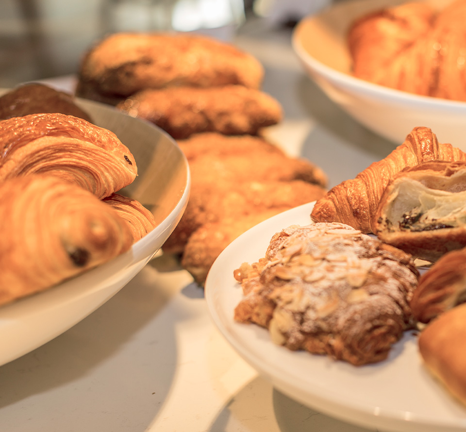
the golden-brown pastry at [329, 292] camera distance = 48.4 centimetres
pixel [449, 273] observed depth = 47.5 centimetres
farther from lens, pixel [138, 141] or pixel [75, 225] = Pixel [138, 141]
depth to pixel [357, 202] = 54.5 centimetres
